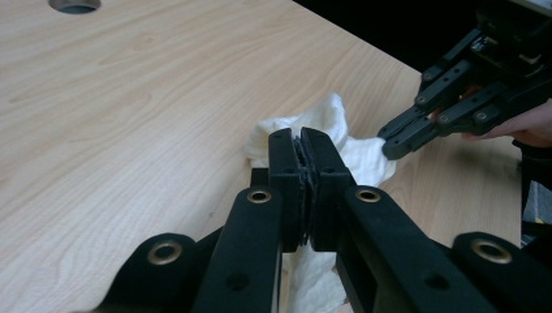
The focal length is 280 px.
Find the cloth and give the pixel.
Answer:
(326, 118)

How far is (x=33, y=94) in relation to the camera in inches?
9.09

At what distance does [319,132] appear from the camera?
113 mm

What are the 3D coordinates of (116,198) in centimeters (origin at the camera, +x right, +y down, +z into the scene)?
(-11.2, 3.0, 19.7)

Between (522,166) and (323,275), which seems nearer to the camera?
(323,275)

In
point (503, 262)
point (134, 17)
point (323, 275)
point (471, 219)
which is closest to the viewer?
point (503, 262)

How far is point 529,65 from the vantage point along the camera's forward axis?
0.618ft

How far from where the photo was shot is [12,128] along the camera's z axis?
0.686ft

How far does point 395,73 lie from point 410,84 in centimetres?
2.5

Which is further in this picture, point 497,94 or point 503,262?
point 497,94

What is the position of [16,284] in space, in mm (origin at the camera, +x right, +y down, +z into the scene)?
(-145, 71, 157)

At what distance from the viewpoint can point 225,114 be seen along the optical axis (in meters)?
0.268

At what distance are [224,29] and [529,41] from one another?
0.297m

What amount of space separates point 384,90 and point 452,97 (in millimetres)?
137

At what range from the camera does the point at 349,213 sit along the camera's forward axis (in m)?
0.071

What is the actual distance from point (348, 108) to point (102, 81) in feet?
0.812

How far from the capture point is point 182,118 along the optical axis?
9.99 inches

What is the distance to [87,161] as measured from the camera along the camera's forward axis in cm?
20.8
